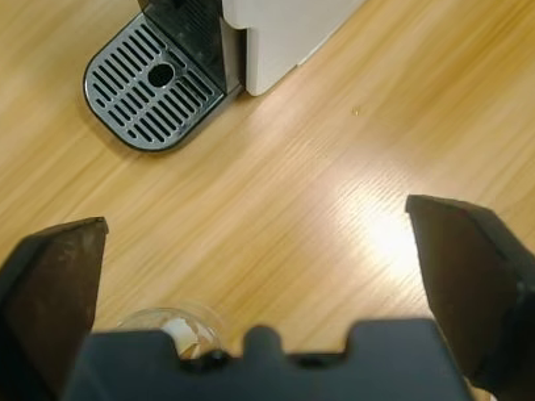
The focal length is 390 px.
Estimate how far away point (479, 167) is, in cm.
30.3
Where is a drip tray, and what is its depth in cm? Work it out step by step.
Location: (147, 90)
Opposite edges: (103, 47), (188, 131)
Size in pixels = sqrt((188 - 103)**2 + (131 - 47)**2) = 120 px
Real size ~ 8.3 cm
Distance = focal length * real size / size in pixels = 390 * 8.3 / 120 = 27.0 cm
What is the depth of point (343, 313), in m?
0.295
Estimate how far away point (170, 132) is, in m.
0.272
